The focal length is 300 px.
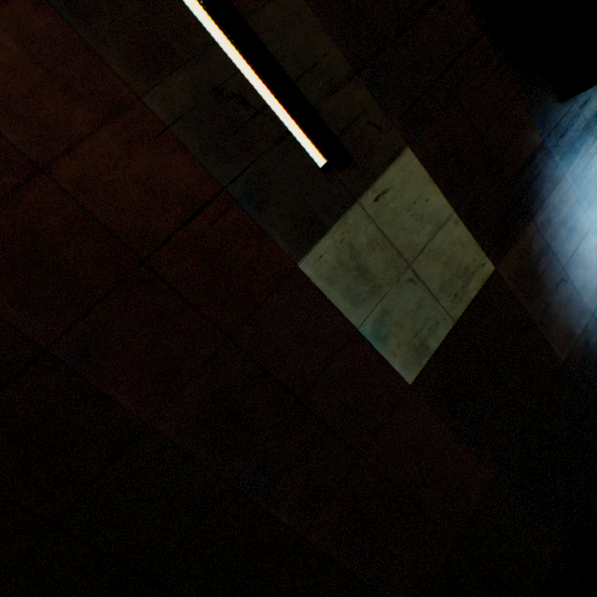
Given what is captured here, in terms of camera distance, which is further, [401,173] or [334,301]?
[401,173]

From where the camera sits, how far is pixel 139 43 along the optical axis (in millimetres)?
3854

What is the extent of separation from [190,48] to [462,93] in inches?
193

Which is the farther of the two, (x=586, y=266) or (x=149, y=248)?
(x=586, y=266)

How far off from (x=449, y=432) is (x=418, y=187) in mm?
4621

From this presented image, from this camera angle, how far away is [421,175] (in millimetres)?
5391

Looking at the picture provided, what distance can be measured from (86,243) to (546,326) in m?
8.71

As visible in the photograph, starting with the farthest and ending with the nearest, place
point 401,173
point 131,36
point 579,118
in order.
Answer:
1. point 579,118
2. point 401,173
3. point 131,36

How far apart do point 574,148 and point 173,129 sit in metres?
8.54

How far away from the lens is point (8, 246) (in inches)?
135

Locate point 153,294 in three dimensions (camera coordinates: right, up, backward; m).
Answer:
(-1.92, 0.06, -3.96)

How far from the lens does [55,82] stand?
3562 mm

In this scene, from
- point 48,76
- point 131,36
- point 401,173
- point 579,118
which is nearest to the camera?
point 48,76

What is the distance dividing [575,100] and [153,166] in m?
9.15

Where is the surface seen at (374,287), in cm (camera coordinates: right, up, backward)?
(130, 18, -510)

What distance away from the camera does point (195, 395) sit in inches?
163

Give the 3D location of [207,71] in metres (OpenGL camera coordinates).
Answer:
(-1.26, 3.15, -4.14)

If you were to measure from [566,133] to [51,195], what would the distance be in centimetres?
986

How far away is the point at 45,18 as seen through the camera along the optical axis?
3.52 metres

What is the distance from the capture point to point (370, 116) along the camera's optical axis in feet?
16.5

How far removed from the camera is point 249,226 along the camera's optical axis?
437 cm

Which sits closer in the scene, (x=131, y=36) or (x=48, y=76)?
(x=48, y=76)

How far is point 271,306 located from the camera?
4.50 m
